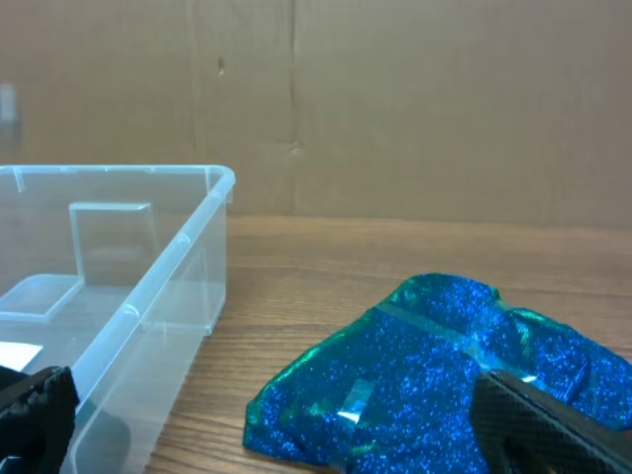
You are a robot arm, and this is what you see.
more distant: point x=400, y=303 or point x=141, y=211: point x=141, y=211
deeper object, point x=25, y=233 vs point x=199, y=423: point x=25, y=233
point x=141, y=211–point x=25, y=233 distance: 13.9 cm
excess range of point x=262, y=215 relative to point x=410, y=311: 29.0 cm
